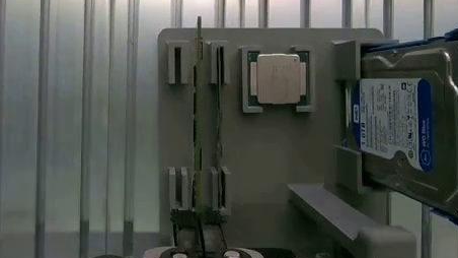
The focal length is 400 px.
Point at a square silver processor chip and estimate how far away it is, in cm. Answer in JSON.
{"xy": [278, 69], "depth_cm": 34.7}
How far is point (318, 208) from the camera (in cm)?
30.0
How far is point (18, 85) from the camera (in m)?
0.36
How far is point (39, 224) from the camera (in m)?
0.36
